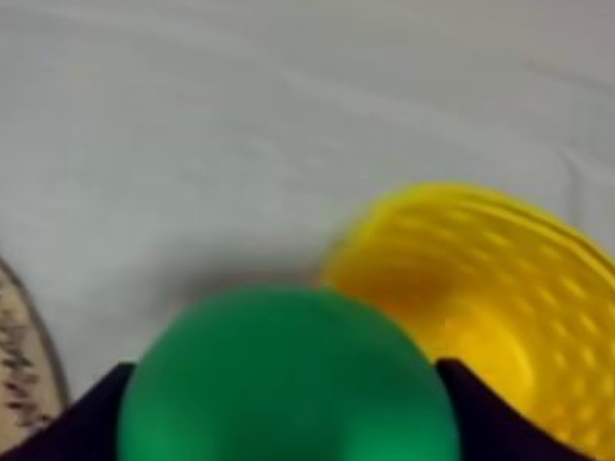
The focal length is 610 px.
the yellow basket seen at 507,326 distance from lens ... 34.4 cm
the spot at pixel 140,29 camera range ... 39.4 cm
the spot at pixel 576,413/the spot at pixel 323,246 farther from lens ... the spot at pixel 323,246
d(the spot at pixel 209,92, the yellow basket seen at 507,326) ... 23.4 cm
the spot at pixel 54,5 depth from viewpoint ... 39.5 cm
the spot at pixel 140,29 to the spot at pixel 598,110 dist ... 33.2 cm
